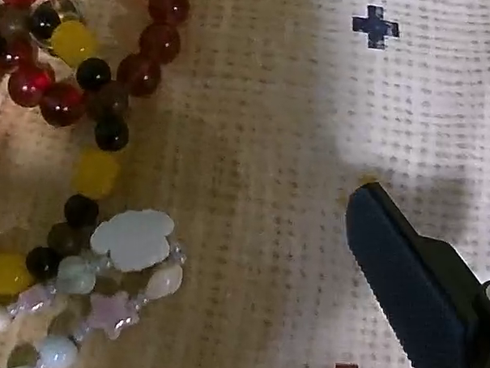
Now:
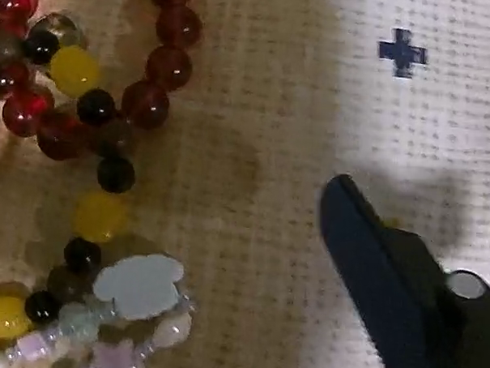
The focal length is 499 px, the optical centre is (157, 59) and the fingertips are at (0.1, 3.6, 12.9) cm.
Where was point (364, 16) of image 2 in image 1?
out of view
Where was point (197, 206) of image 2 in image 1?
[188, 165]
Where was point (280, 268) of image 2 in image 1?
[265, 224]
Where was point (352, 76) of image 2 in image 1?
[329, 48]
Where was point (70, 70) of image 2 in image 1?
[70, 42]
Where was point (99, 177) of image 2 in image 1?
[96, 138]
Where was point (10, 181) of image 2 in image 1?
[15, 148]
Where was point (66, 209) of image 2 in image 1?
[66, 169]
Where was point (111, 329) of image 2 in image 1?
[107, 281]
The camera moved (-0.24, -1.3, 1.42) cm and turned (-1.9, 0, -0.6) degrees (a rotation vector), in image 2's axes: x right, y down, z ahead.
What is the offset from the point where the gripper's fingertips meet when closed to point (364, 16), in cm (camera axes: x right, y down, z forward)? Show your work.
In image 1: out of view, so can't triangulate
Estimated depth ~ 14.7 cm
Right of the camera ~ 6.5 cm
Down from the camera ~ -1.3 cm
Offset = (right, down, depth) - fingertips = (6.5, -1.3, 14.7) - (0.1, 3.6, 12.9) = (6.4, -4.9, 1.8) cm
Between the fingers? no
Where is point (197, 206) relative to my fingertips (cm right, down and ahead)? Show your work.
In image 1: (188, 165)
Lens distortion: small
With the camera's turn undone = (188, 165) rotated by (1.9, 0, 0.6) degrees = (187, 148)
Disparity in y = 148 - 206 = -58 px
Pixels from centre = 148 - 59 = 89 px
Depth = (focal length * move down - pixels from centre * move ahead) / disparity = (499 * (-1.3) - 89 * 1.42) / (-58) = (-648.7 - 126.38) / (-58) = -775.08 / (-58) = 13.4 cm
Right of the camera ~ 1.1 cm
Down from the camera ~ 4.1 cm
Offset = (right, down, depth) - fingertips = (1.1, 4.1, 13.4) - (0.1, 3.6, 12.9) = (1.0, 0.5, 0.5) cm
Between the fingers? yes
